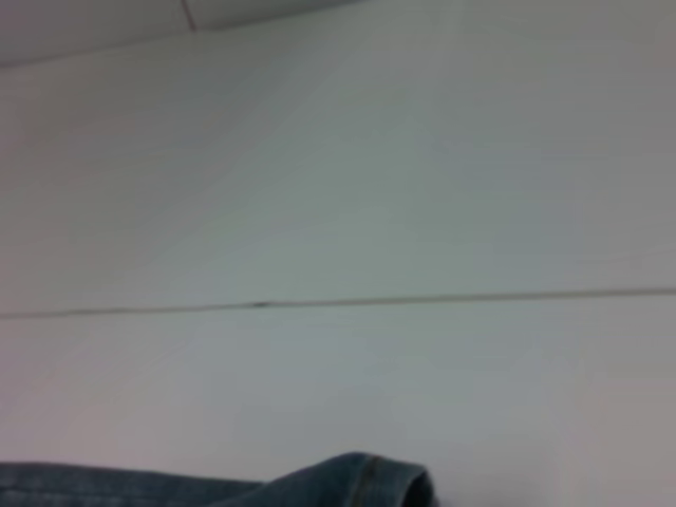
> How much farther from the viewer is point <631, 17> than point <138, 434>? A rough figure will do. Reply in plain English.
The extra depth of point <631, 17> over point <138, 434> is 255 mm.
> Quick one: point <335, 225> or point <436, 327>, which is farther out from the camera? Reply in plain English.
Of the two, point <436, 327> and point <335, 225>, the farther is point <335, 225>.
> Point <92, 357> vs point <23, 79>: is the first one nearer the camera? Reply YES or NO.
YES
